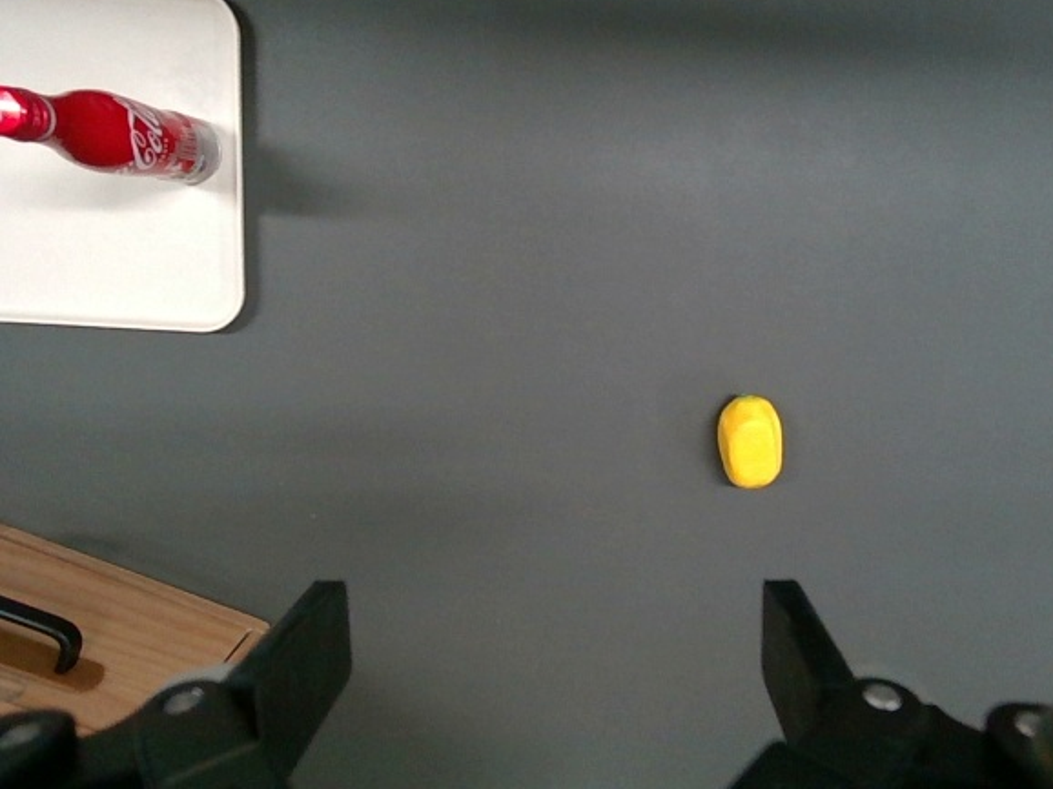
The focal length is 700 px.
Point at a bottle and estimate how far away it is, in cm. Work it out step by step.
Location: (112, 133)
Endpoints: (99, 169), (114, 94)
Span in pixels = sqrt((114 - 99)**2 + (169 - 94)**2) = 76 px
Physical span ~ 4.8 cm
Distance = focal length * physical span / span in pixels = 700 * 4.8 / 76 = 44.2 cm
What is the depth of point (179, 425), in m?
0.592
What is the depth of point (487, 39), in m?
0.550
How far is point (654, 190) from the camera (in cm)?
57.7
